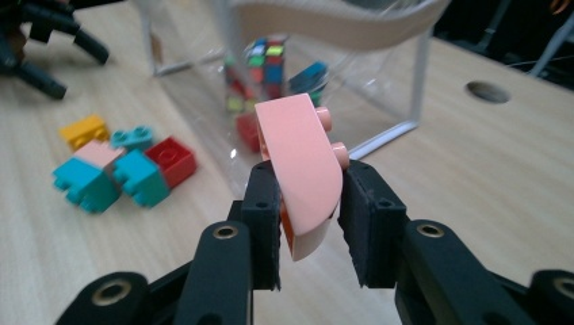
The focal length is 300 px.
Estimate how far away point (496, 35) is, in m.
1.792
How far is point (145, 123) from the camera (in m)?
0.297
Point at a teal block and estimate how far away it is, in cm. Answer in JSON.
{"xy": [83, 179], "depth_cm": 20.5}
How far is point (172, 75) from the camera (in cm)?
36.1
